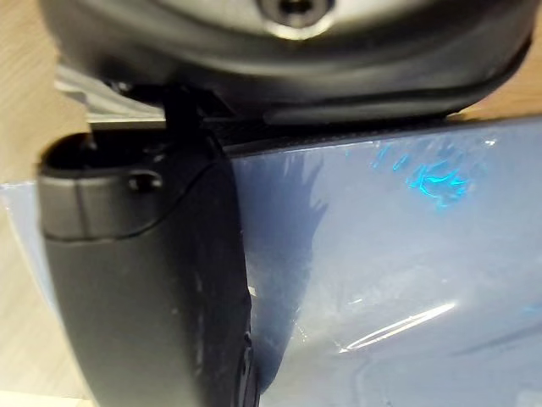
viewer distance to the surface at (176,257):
6.3 centimetres.
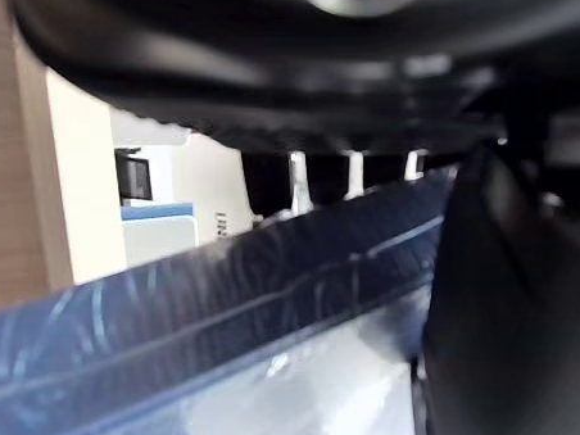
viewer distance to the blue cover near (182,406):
7.9 centimetres.
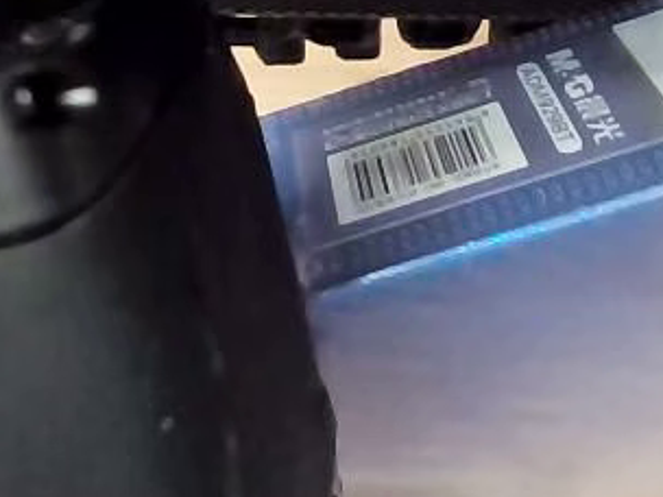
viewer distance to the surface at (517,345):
9.0 centimetres.
